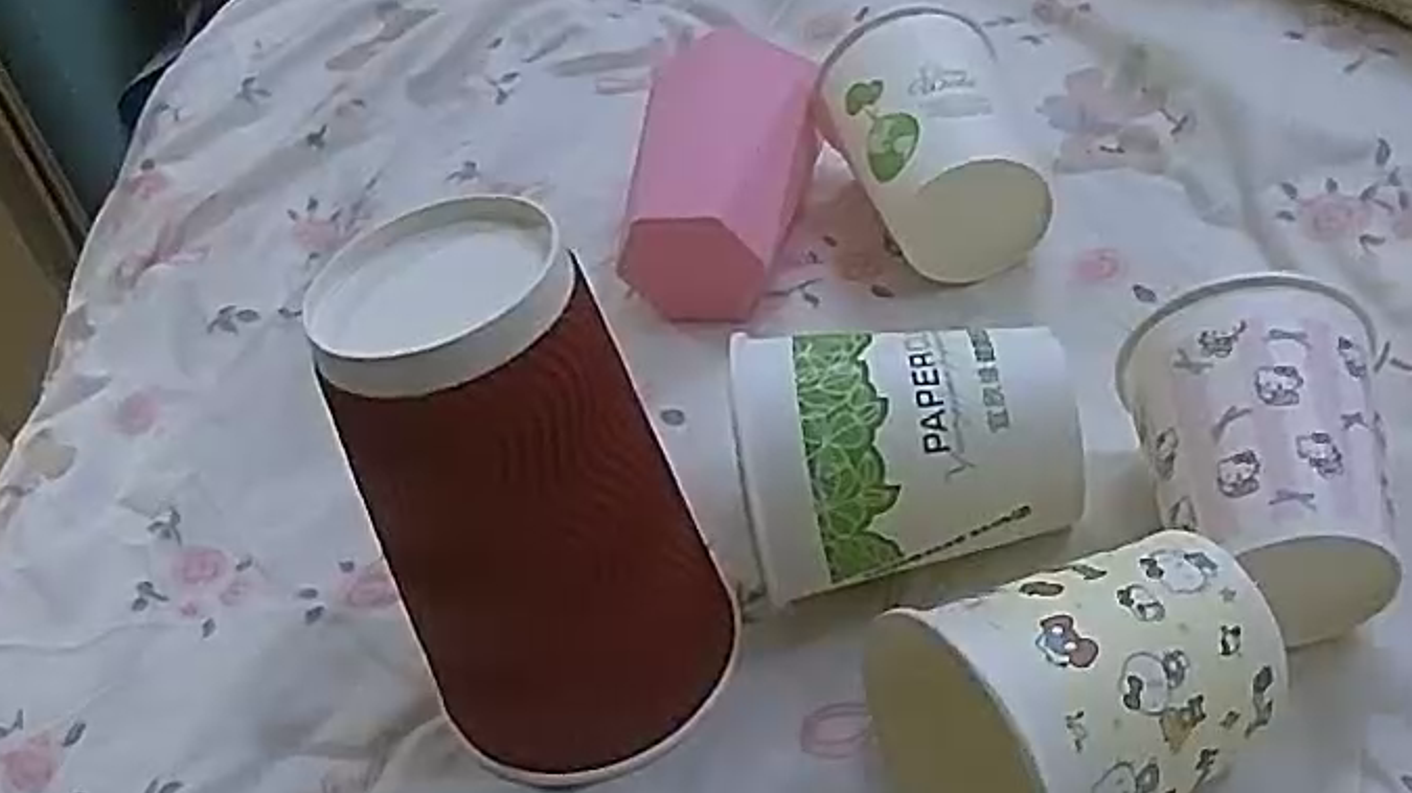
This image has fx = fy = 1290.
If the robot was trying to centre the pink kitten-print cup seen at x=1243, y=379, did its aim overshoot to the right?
no
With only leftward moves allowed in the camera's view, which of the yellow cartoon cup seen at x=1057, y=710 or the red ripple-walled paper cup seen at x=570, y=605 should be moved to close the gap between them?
the yellow cartoon cup
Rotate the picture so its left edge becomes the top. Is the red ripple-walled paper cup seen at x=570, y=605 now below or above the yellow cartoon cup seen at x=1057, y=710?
above
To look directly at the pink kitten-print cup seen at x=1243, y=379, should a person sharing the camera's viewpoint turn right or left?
right
